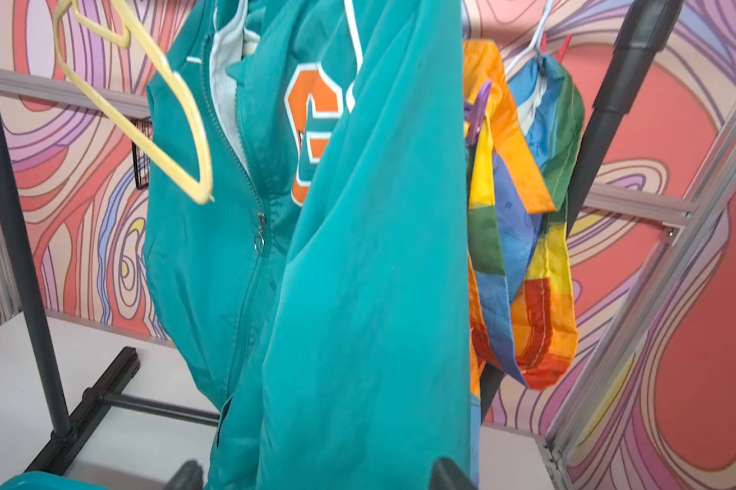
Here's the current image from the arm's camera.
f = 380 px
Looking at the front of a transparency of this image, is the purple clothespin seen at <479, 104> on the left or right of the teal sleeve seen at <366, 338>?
Right.
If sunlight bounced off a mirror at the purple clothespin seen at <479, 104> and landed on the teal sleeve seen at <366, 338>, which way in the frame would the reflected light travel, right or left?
Left.
